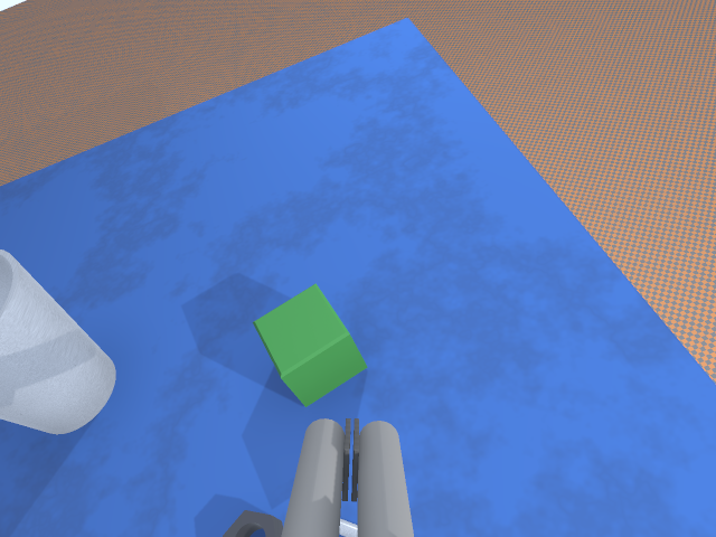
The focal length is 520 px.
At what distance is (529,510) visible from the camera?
23.6 centimetres

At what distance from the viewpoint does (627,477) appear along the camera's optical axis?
9.21 inches

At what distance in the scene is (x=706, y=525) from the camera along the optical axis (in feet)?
0.709

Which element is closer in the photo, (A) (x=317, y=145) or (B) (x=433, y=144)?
(B) (x=433, y=144)

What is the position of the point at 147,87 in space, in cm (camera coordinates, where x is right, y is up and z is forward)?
(-102.8, 88.1, 254.4)

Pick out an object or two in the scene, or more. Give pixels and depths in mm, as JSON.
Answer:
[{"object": "cup", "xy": [46, 358], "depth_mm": 282}, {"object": "cube", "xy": [309, 346], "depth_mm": 269}]

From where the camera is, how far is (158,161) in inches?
18.90

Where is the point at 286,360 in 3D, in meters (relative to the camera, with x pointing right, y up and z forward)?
(-0.036, -0.047, 0.267)

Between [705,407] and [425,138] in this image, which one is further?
[425,138]

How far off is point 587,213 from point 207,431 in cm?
137.4

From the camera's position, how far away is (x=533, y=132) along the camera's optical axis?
5.527ft

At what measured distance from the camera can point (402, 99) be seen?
0.442m

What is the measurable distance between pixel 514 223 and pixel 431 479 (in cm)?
16.7

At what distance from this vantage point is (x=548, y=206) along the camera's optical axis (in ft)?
1.100

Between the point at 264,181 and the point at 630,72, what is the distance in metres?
1.741

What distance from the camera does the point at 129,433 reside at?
31.4 centimetres

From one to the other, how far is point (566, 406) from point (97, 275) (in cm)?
34.6

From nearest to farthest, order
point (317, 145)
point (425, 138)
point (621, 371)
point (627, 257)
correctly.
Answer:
point (621, 371) → point (425, 138) → point (317, 145) → point (627, 257)
